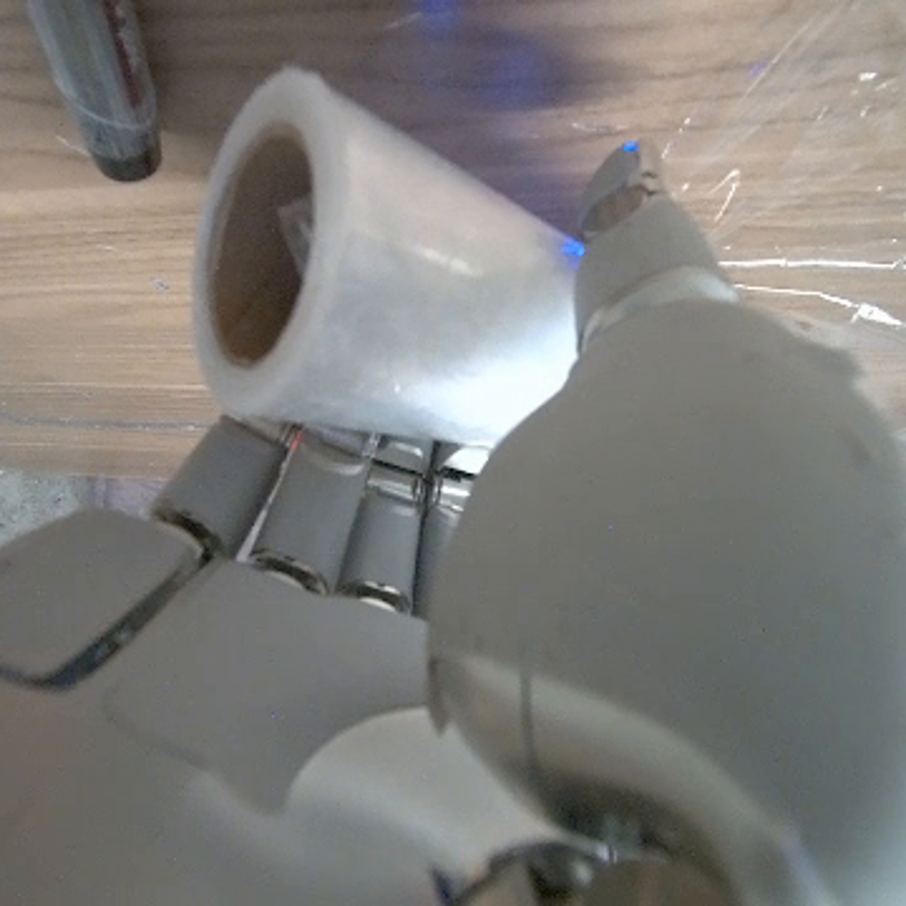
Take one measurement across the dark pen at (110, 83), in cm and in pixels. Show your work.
True size ≈ 2.0 cm
Edges: (60, 96), (150, 73)
Apparent size = √((150 - 60)² + (96 - 73)²) = 93 px
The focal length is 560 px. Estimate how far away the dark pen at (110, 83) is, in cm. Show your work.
Depth = focal length × true size / apparent size = 560 × 2.0 / 93 = 12.0 cm
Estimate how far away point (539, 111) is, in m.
0.143
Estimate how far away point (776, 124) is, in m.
0.141
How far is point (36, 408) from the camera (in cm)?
45.1
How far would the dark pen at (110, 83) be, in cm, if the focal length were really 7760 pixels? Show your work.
Depth = focal length × true size / apparent size = 7760 × 2.0 / 93 = 166.9 cm
